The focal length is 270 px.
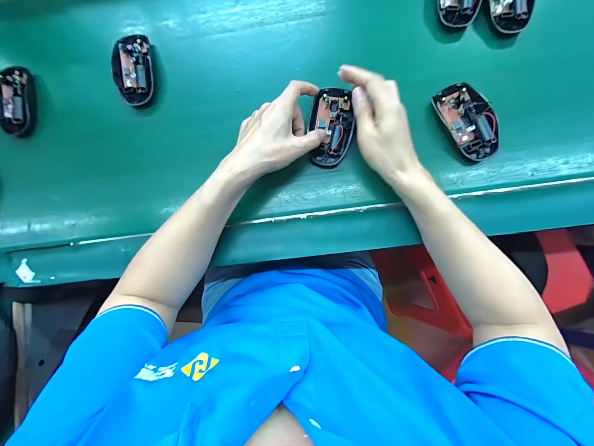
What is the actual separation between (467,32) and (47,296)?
754 millimetres

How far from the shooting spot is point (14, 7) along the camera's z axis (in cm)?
42.8

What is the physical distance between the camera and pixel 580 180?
0.343 m

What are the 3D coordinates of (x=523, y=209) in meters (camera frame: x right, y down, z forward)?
(0.292, -0.017, 0.351)

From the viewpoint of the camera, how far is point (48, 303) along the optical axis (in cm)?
44.9

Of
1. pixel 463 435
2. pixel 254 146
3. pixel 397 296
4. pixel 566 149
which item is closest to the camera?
pixel 463 435

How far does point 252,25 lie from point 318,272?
39.1 centimetres

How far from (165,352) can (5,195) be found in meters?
0.398

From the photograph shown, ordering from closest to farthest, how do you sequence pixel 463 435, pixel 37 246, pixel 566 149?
pixel 463 435 → pixel 566 149 → pixel 37 246

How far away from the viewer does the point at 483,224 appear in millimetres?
356

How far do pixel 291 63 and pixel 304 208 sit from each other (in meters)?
0.228

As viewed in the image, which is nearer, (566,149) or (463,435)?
(463,435)

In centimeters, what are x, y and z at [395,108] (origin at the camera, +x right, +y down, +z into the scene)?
(10.6, -12.3, 29.4)

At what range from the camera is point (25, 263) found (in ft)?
1.305

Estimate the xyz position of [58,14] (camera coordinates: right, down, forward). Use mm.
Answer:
(-373, -326, 426)

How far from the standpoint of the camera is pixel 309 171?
1.239 feet

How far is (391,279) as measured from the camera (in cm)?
106.6

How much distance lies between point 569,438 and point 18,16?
81.7 centimetres

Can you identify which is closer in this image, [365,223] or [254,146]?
[254,146]

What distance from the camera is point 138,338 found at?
25.8cm

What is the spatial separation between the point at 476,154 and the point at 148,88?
45.8cm

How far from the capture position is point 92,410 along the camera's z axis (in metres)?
0.183

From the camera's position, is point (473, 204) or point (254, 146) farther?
point (473, 204)
